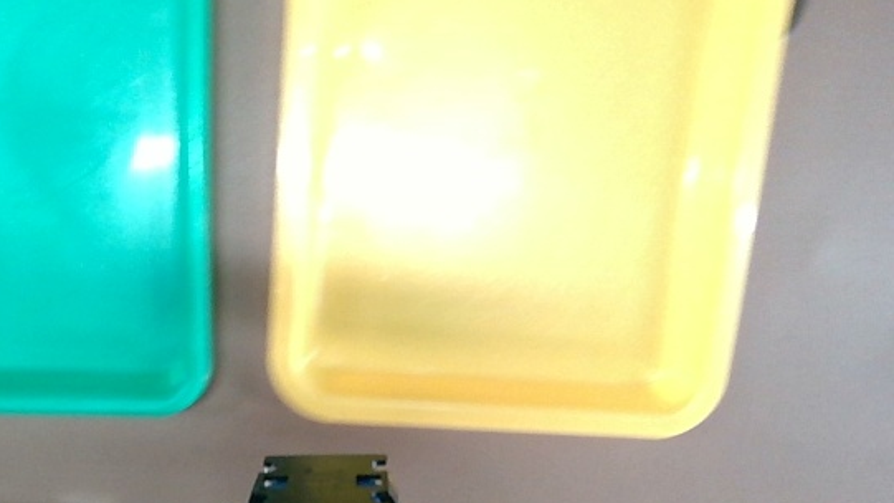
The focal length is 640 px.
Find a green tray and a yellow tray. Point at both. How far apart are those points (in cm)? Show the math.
Green tray: at (25, 58), depth ≈ 34.7 cm
Yellow tray: at (527, 103), depth ≈ 36.7 cm
Difference in the image plane ≈ 28.0 cm
Depth difference = 36.7 - 34.7 = 2.0 cm
Distance = √(difference in the image plane² + depth difference²) = √(28.0² + 2.0²) = 28.1 cm
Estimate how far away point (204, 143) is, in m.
0.347
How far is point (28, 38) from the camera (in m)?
0.345
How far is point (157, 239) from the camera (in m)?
0.365
